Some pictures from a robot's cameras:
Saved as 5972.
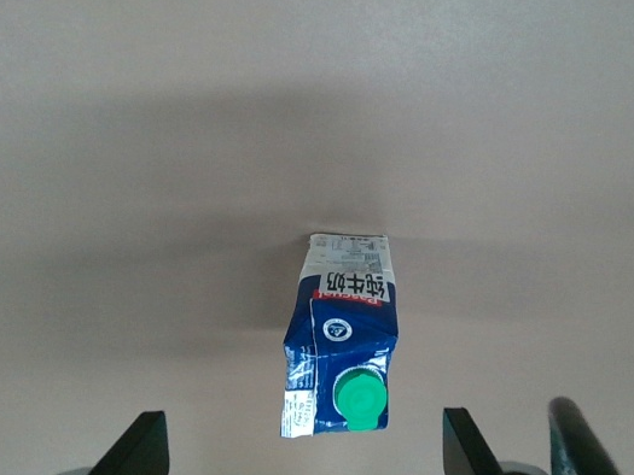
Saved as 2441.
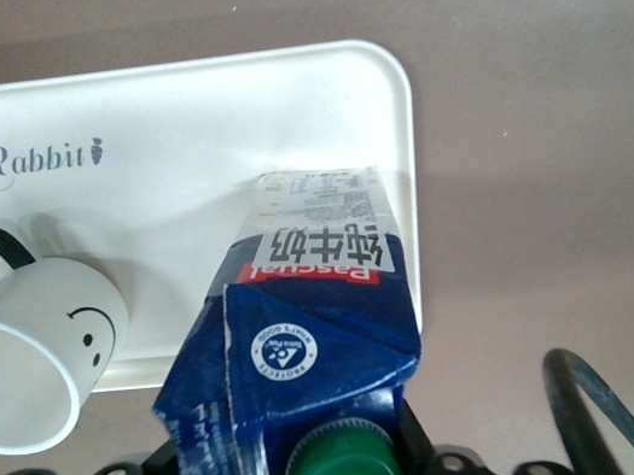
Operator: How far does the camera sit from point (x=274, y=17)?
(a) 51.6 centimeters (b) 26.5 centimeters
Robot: b
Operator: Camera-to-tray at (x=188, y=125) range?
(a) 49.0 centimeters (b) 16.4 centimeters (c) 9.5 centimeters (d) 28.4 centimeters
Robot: d
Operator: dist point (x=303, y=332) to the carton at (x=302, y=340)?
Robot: 0.3 centimeters.
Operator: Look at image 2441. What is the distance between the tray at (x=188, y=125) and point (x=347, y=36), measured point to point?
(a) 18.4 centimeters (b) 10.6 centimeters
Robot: b
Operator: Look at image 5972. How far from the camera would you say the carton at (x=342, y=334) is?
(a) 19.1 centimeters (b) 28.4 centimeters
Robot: b
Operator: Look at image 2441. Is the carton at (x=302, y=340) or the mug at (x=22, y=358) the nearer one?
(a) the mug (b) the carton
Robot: b
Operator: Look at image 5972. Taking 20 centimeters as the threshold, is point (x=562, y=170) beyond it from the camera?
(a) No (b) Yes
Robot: b
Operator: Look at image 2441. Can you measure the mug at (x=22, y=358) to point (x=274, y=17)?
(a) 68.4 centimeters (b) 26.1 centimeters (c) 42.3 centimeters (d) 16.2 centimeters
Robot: b
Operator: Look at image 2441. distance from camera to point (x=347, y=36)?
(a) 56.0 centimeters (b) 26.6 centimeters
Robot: b
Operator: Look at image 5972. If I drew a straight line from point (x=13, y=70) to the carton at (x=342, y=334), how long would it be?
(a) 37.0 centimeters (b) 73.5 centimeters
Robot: a
